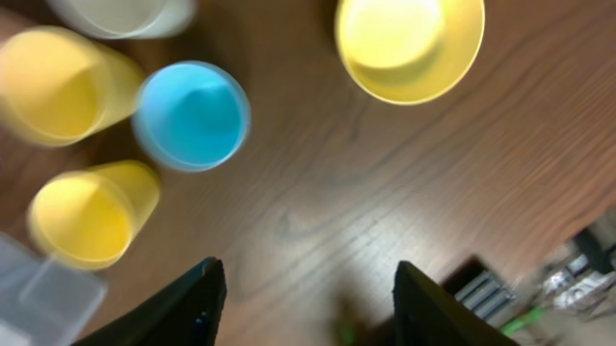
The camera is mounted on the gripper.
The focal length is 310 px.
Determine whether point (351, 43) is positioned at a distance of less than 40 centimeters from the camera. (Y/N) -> Y.
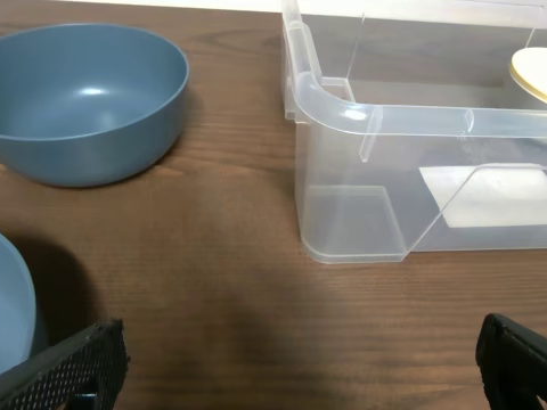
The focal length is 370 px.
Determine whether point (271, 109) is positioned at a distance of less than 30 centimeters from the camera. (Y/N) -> N.
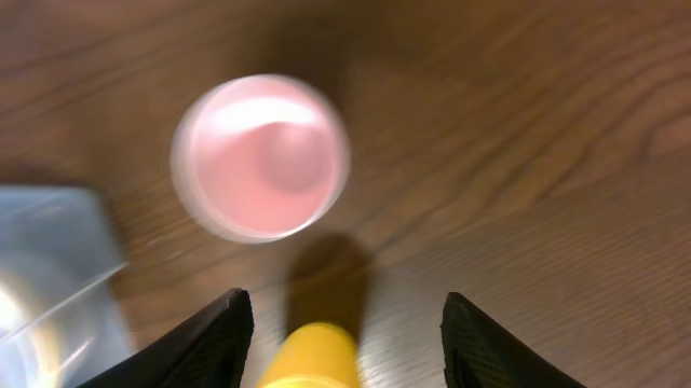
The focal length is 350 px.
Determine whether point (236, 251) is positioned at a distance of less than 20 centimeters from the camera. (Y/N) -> N.
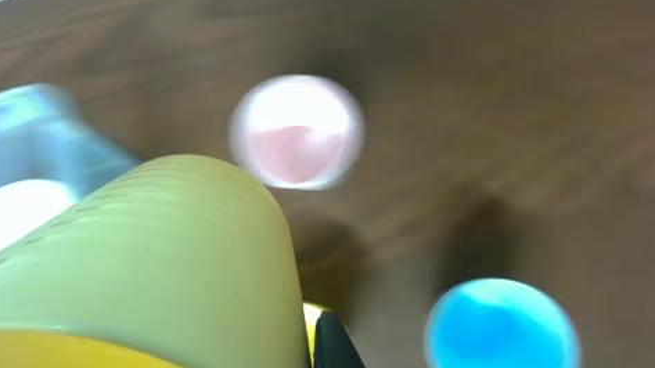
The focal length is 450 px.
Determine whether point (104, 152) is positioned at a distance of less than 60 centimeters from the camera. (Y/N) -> Y.
